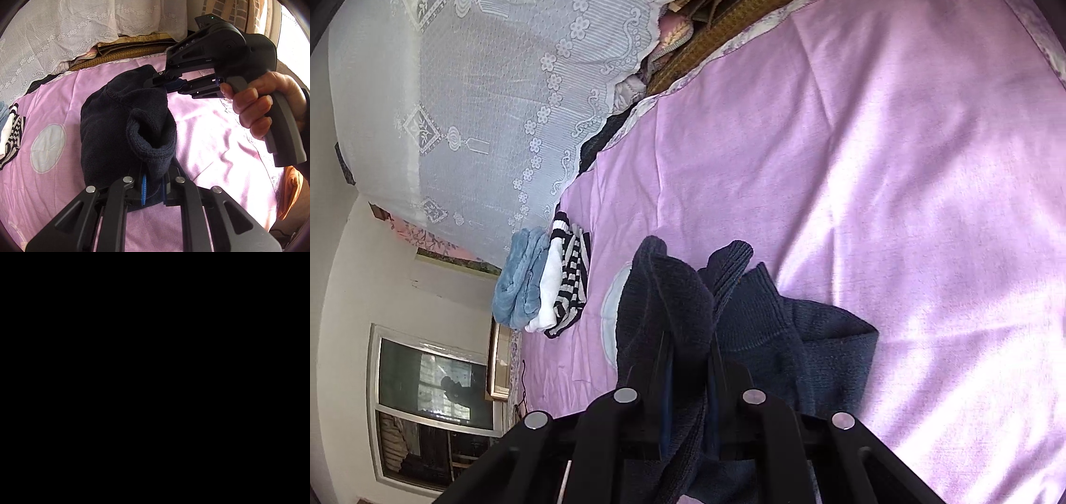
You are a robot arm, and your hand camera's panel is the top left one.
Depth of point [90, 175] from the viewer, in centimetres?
About 12.3 centimetres.
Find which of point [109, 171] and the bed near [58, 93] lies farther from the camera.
The bed near [58, 93] is further.
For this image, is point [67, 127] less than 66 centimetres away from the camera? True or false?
true
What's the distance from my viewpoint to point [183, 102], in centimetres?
Maybe 33.0 centimetres.
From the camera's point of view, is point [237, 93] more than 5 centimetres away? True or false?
true
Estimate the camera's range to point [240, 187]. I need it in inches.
Close to 6.9 inches.
